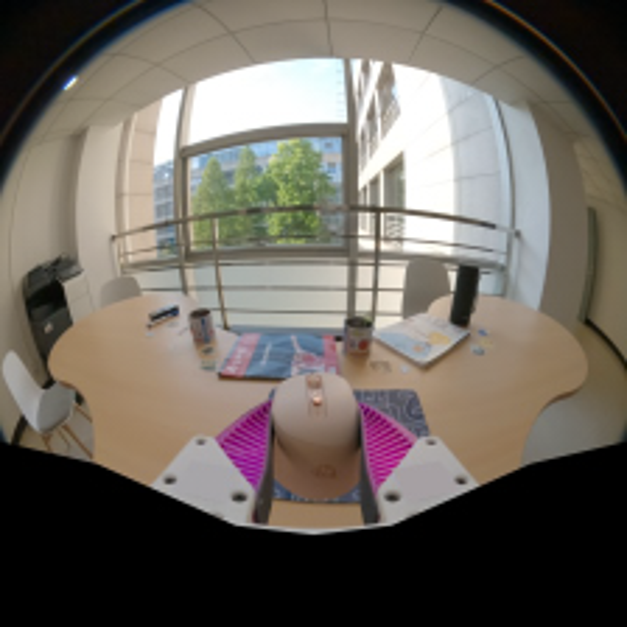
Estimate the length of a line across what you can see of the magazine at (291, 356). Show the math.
Physical size ≈ 27.8 cm
Endpoints: (228, 356), (337, 356)
Size in the image = 337 − 228 = 109 px
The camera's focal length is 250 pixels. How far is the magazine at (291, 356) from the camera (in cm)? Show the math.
Distance = focal length × physical size / size in the image = 250 × 27.8 / 109 = 63.8 cm
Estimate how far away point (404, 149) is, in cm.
209.9
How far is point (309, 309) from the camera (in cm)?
213.5
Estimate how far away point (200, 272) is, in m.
2.15
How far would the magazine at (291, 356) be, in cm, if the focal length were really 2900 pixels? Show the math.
Distance = focal length × physical size / size in the image = 2900 × 27.8 / 109 = 739.6 cm
